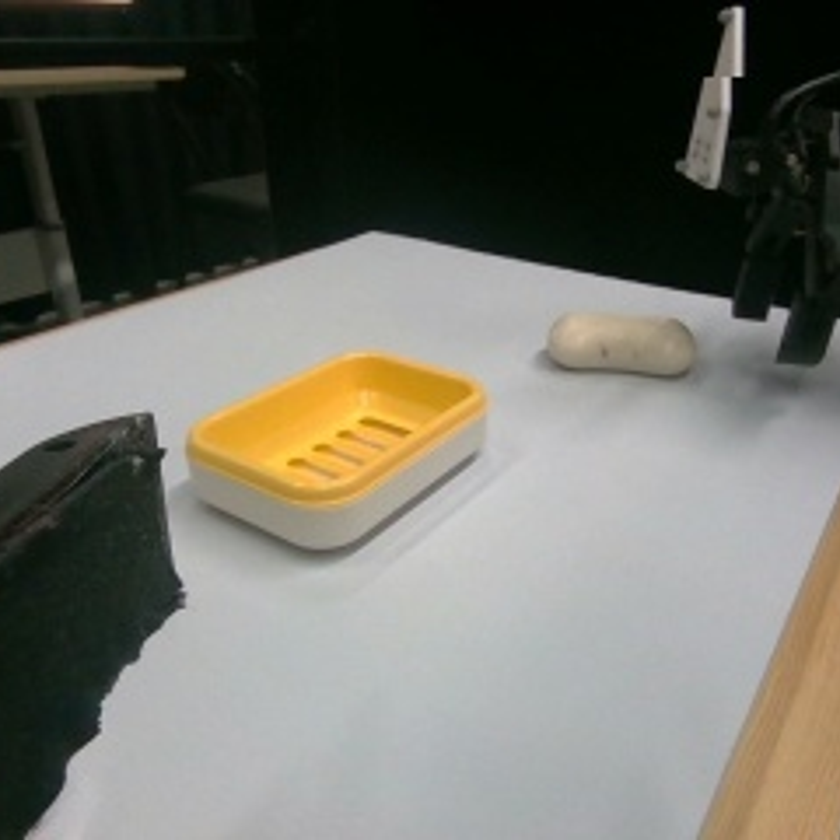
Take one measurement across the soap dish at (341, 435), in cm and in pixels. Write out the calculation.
Actual size ≈ 13.7 cm
Edge pixels: (218, 509), (478, 388)
Size in pixels = √((478 - 218)² + (509 - 388)²) = 287 px
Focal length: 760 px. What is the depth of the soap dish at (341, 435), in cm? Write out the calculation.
Distance = focal length × actual size / size in pixels = 760 × 13.7 / 287 = 36.3 cm
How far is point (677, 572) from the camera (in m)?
0.313
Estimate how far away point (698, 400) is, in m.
0.458
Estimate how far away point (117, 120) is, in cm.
195.7
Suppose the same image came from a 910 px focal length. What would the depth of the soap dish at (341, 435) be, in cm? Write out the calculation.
Distance = focal length × actual size / size in pixels = 910 × 13.7 / 287 = 43.4 cm
